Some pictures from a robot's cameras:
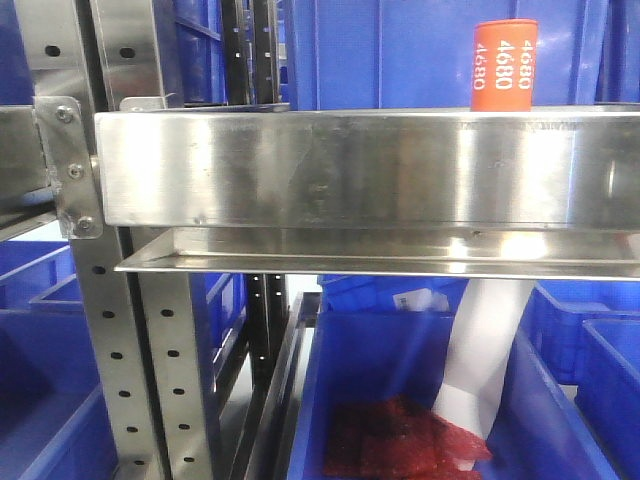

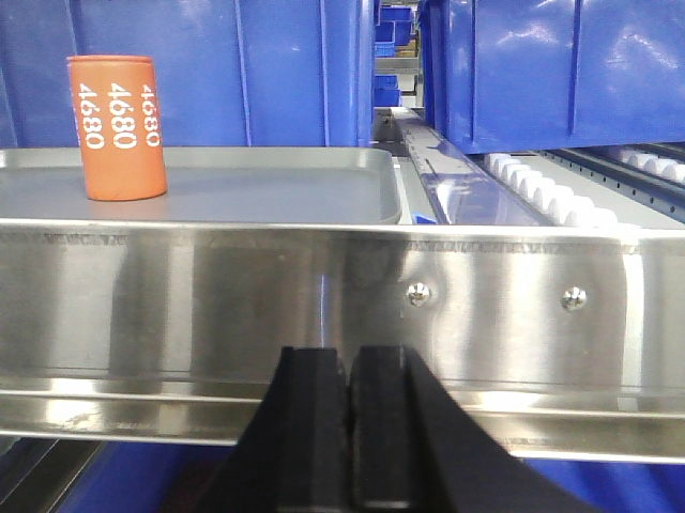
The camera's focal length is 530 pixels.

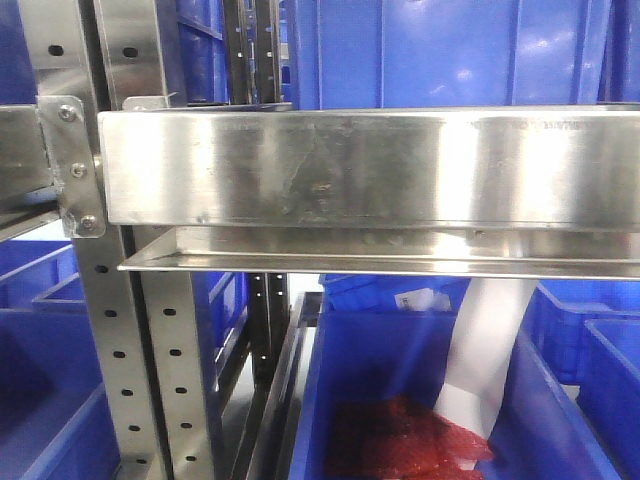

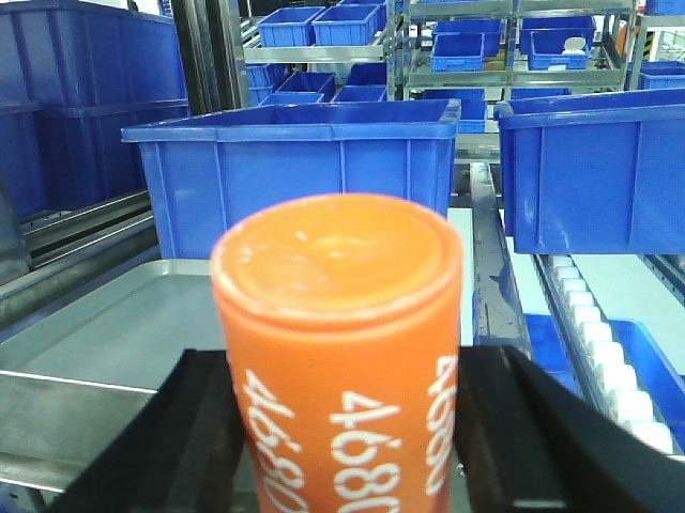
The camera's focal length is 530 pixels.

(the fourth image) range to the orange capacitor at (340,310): 0.077 m
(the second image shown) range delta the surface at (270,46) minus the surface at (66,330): 0.210 m
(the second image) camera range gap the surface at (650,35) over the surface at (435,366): 0.336 m
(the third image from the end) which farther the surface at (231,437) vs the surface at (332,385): the surface at (231,437)
